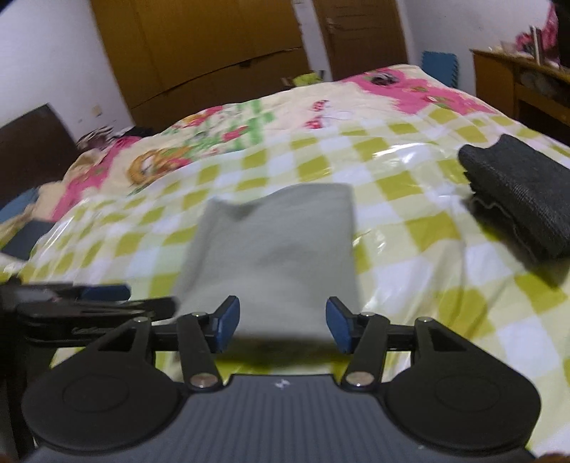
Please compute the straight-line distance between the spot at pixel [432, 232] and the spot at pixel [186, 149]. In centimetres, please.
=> 72.2 cm
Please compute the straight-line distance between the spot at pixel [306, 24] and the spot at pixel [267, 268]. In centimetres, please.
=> 277.5 cm
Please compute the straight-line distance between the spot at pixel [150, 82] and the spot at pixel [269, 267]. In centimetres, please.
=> 244.8 cm
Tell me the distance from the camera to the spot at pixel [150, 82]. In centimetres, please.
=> 187.3 cm
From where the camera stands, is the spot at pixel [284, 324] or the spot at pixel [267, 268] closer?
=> the spot at pixel [284, 324]
